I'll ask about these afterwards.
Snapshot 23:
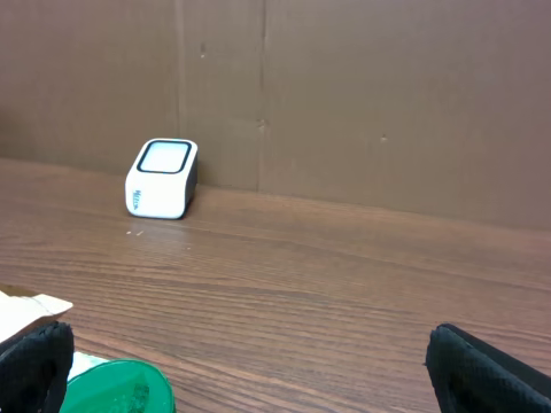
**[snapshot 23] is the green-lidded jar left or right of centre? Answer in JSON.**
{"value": "left"}

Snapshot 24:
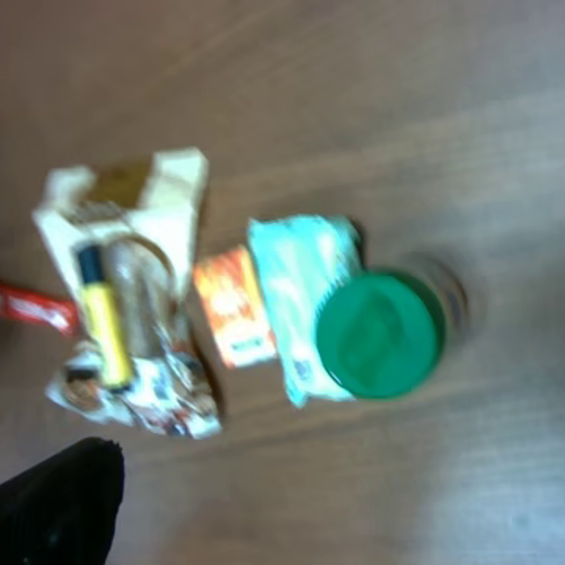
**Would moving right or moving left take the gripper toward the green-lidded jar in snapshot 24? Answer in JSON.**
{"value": "right"}

